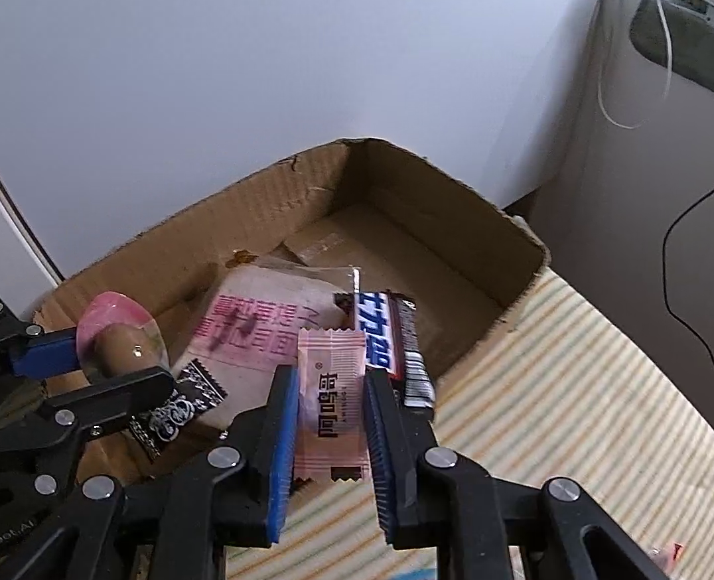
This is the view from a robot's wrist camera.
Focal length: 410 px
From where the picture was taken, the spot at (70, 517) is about 5.3 centimeters away.
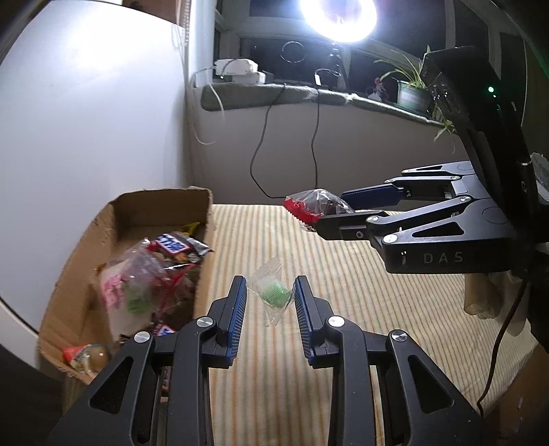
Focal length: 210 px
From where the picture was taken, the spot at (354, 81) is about 100.7 centimeters away.
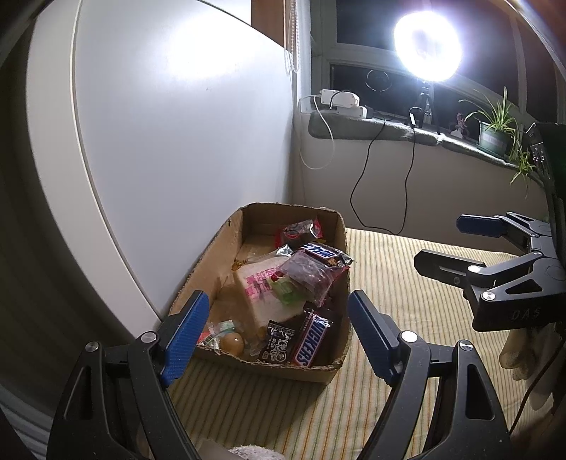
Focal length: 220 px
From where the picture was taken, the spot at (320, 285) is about 20.8 centimeters away.
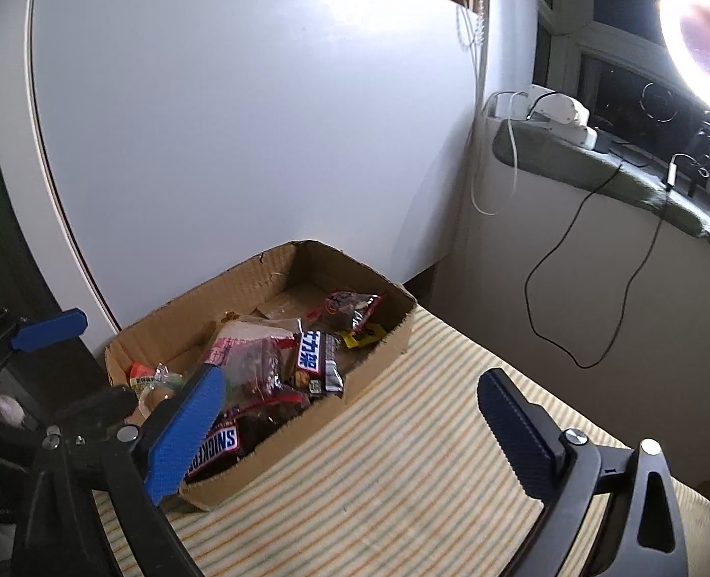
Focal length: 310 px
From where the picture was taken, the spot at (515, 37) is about 43.0 centimeters away.
